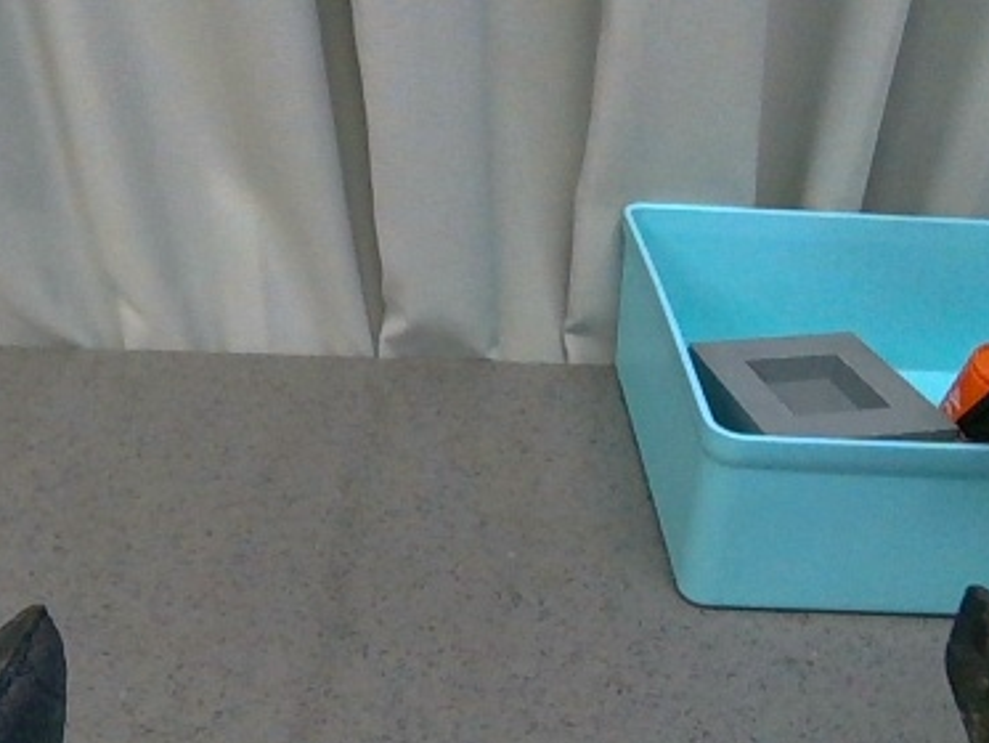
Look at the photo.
Identify whether the light-blue plastic bin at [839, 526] is left or right of the gripper in the image.
=> right
how far till the fingertips are even with the light-blue plastic bin
Use inches. Round it. Number only.
=> 12
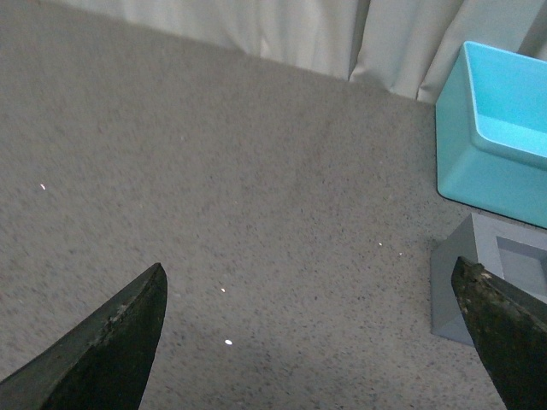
Identify whether the light-blue plastic bin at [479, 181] is left or right of the gripper in the image.
=> right
how far till the fingertips are even with the light-blue plastic bin
Use inches. Round it. Number only.
=> 11
